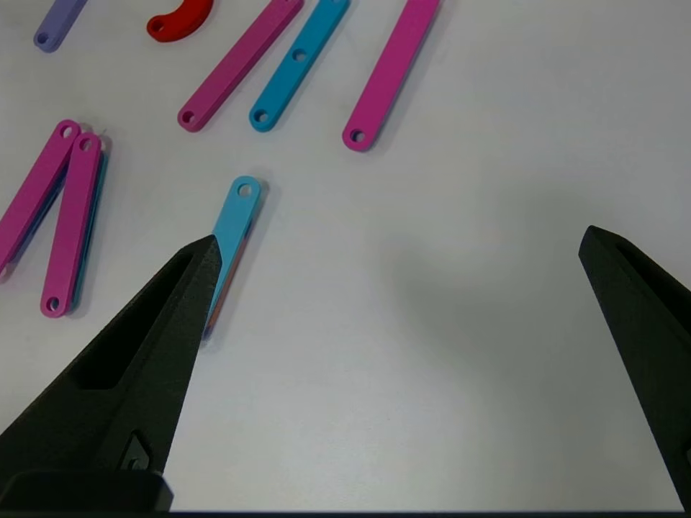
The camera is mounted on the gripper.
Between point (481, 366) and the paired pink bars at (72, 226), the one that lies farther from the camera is the paired pink bars at (72, 226).
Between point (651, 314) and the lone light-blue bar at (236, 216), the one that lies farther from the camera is the lone light-blue bar at (236, 216).
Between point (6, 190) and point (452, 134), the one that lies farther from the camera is point (6, 190).
